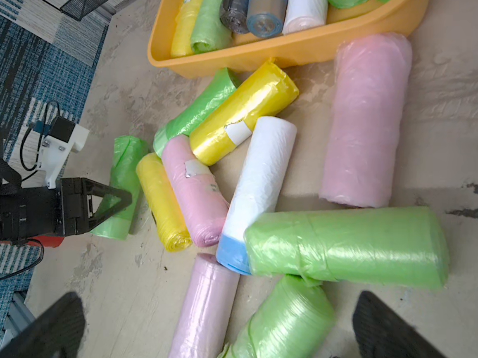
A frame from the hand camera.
Operator: Shift needed to aim at the orange-yellow storage box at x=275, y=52, excluding any forward motion?
Robot: Right 5.6 cm; up 4.7 cm.
Operator: Determine the left-right offset of the green roll from the fingertips.
Robot: Right 9.3 cm.
Operator: How much does the wrist need to advance for the fingertips to be even with the green roll?
Robot: About 8.9 cm.
